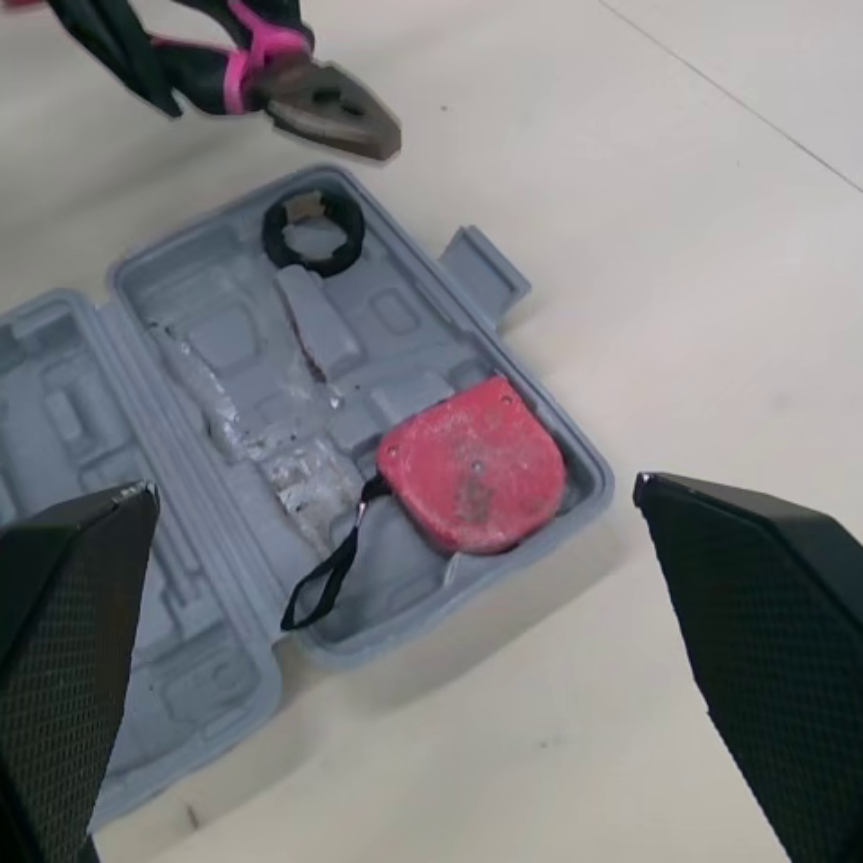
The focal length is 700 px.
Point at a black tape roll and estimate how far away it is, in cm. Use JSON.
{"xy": [308, 205], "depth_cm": 32.3}
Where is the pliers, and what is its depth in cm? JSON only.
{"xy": [272, 72], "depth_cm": 25.4}
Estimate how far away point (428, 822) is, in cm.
21.0
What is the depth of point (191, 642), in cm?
23.4
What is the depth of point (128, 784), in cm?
20.5
